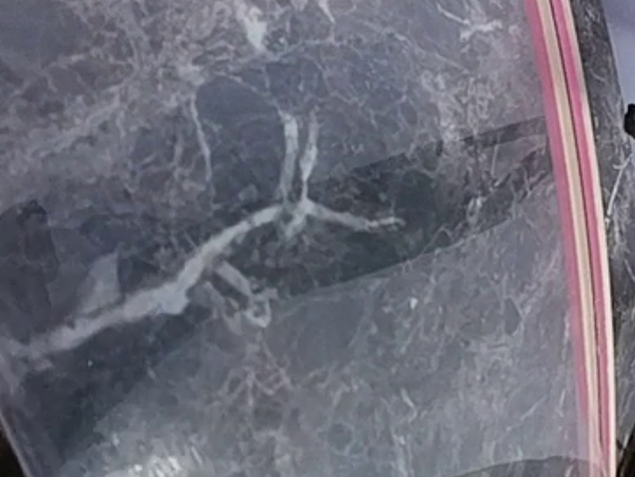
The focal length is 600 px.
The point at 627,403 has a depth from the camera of 17 in.
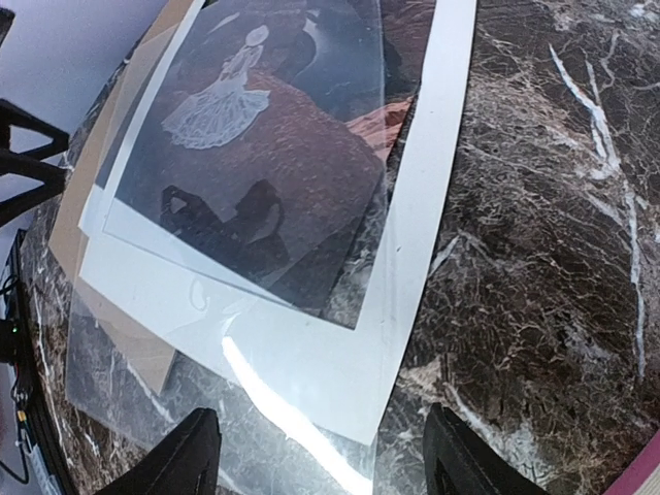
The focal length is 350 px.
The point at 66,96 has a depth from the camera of 16 in.
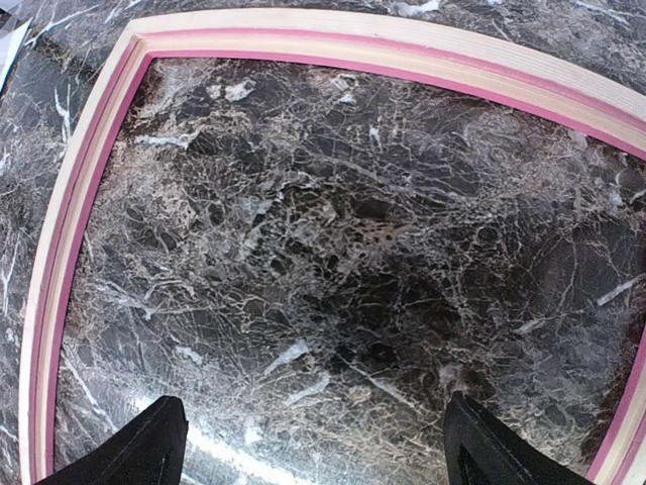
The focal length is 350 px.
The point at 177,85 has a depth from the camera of 7 in.
